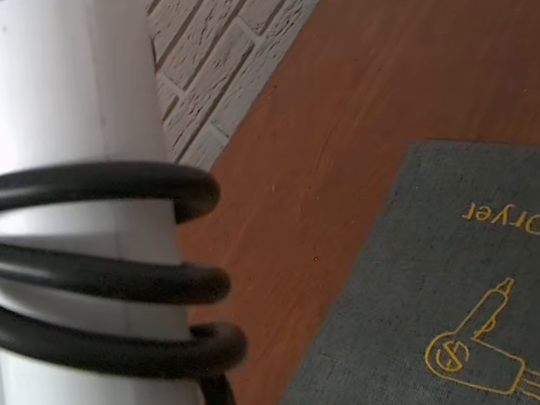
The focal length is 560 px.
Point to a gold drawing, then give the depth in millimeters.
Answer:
(490, 352), 339 millimeters

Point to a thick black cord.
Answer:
[85, 275]

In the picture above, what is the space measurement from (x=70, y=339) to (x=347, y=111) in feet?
1.635

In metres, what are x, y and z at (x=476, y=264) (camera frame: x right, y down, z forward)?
(0.111, 0.032, 0.373)

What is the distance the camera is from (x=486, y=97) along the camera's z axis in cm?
44.4

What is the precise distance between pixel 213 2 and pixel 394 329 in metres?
0.474

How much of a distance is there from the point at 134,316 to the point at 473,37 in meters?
0.466

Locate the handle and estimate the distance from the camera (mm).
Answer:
(68, 103), 66 mm

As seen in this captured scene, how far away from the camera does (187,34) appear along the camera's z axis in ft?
2.286

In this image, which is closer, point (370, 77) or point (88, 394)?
point (88, 394)

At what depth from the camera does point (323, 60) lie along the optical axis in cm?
62.4

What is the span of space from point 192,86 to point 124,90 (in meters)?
0.655

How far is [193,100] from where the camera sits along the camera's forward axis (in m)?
0.713

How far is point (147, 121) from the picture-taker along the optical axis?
0.243 feet

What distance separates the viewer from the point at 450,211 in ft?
1.338

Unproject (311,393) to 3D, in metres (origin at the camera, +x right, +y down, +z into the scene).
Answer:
(0.022, 0.116, 0.395)

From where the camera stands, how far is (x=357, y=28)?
61.5 cm

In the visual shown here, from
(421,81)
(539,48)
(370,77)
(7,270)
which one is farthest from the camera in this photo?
(370,77)

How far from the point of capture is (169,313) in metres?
0.074

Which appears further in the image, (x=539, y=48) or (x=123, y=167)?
(x=539, y=48)
